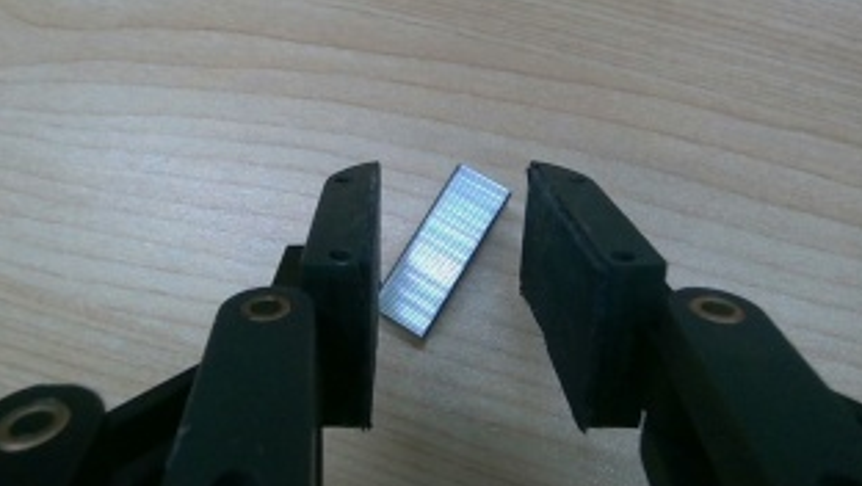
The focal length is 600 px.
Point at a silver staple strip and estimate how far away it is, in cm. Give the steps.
Pixel: (471, 202)
Edge pixels: (397, 320), (485, 176)
Span in the image = √((485 - 397)² + (320 - 176)²) = 169 px
Physical span ≈ 3.4 cm
Distance from the camera = focal length · physical span / span in the image = 600 · 3.4 / 169 = 12.1 cm
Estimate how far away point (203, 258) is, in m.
0.133
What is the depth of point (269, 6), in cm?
15.5
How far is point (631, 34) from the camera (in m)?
0.145
